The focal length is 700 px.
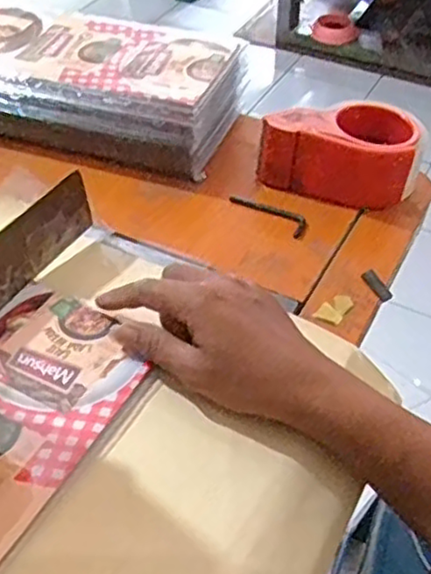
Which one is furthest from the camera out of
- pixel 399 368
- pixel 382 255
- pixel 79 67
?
pixel 399 368

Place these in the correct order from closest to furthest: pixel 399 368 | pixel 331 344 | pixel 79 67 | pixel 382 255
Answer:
pixel 331 344 < pixel 382 255 < pixel 79 67 < pixel 399 368

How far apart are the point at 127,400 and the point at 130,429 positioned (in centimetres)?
2.3

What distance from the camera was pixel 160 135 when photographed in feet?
2.079

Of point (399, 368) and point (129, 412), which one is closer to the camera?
point (129, 412)

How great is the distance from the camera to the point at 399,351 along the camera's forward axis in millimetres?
1573

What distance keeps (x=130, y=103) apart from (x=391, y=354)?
1102 millimetres

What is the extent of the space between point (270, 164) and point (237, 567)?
1.223 ft

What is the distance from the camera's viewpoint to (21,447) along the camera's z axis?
1.446ft

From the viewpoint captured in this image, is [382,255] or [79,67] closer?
[382,255]

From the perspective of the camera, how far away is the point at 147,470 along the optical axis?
1.429 ft

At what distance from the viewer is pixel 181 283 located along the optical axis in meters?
0.466

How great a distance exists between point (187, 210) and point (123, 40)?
0.207m

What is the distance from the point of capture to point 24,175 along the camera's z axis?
617 millimetres

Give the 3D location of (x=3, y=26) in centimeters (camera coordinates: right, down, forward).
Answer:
(-22.0, -27.0, 74.2)

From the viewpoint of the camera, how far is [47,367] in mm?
487

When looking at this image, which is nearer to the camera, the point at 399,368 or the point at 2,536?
the point at 2,536

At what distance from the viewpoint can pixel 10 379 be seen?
47.8 cm

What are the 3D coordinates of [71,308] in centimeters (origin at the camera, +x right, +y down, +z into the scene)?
(-10.8, 1.7, 52.5)

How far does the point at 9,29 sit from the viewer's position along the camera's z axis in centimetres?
73.3

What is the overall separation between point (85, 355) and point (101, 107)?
25.9 cm

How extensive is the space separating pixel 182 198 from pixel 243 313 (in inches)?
8.73

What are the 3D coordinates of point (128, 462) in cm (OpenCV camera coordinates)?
(-5.5, 11.1, 43.7)
